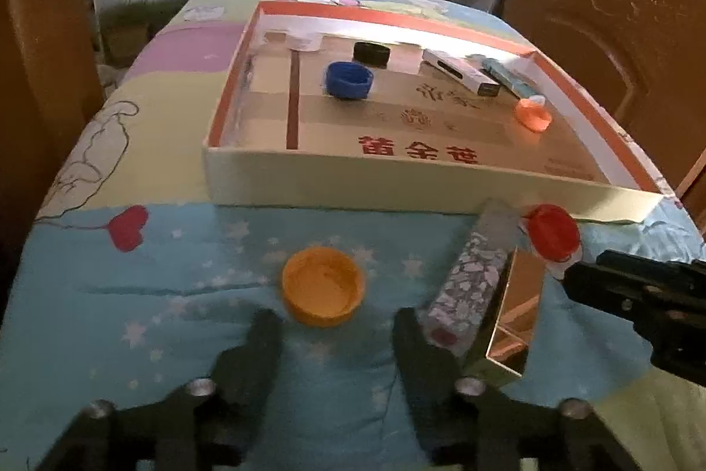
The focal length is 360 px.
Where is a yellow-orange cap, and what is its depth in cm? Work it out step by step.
Pixel: (324, 285)
Edges: (279, 287), (364, 287)
Apparent span = 364 - 279 = 85 px
True span ~ 3.1 cm
Distance from the camera = focal length * true span / apparent span = 360 * 3.1 / 85 = 13.1 cm
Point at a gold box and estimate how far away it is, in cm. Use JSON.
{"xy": [515, 314], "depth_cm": 12.5}
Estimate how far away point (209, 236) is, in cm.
14.5
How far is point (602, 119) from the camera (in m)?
0.241
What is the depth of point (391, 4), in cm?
43.3
